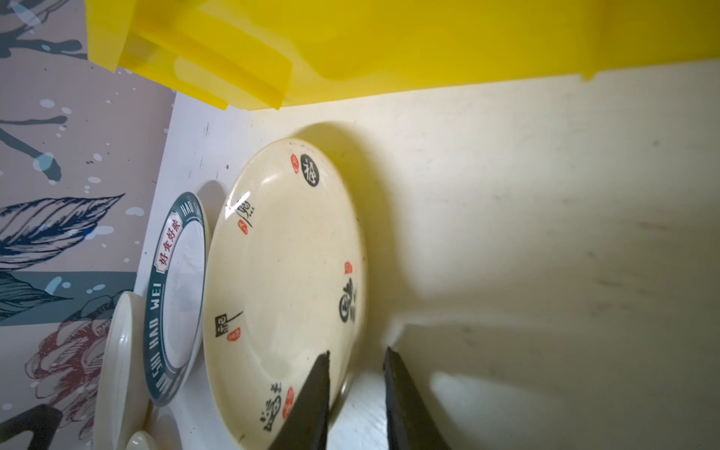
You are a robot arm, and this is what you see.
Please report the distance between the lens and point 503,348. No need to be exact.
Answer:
7 centimeters
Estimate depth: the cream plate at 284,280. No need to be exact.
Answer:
15 centimeters
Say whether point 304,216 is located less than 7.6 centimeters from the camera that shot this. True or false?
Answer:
false
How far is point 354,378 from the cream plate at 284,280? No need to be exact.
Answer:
6 centimeters
